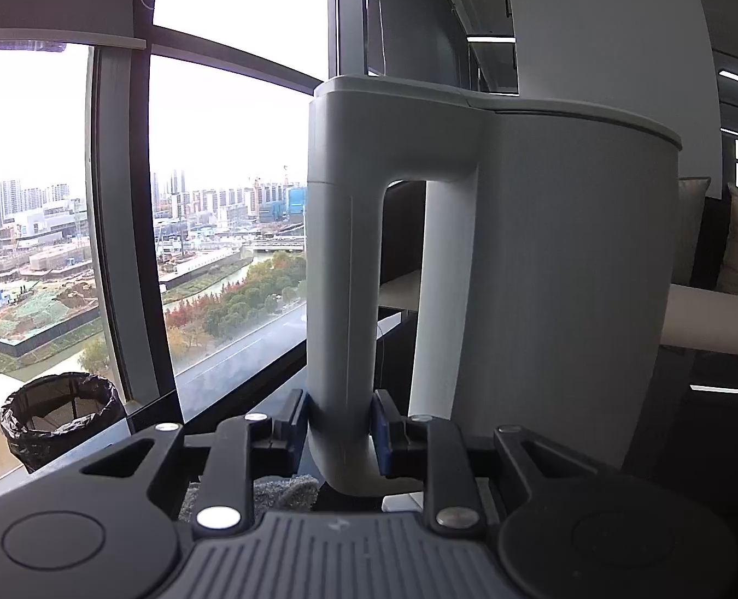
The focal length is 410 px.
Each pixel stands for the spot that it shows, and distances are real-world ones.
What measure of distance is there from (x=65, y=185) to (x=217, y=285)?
0.738 m

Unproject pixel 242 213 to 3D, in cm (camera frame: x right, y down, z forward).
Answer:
(-51.8, -35.9, 159.1)

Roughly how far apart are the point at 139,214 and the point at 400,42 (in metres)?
2.789

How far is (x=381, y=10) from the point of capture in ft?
7.841

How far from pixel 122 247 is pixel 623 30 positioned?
7.067 feet

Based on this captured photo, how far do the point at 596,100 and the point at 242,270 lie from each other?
1.743 metres

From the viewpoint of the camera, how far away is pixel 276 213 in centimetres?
181.5

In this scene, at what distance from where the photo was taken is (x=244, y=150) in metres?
1.552

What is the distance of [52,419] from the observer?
74.4 centimetres

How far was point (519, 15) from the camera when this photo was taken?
1484 mm

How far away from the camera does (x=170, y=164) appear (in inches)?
46.93

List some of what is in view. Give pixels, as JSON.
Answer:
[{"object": "loop handle", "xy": [343, 315]}]

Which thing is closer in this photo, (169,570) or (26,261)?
(169,570)

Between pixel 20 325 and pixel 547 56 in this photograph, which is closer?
pixel 20 325

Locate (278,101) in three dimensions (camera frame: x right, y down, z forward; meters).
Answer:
(-0.417, -0.943, 1.727)

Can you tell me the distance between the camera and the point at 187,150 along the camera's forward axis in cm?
125.3

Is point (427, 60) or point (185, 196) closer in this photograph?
point (185, 196)

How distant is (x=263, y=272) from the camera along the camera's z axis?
1.762 meters
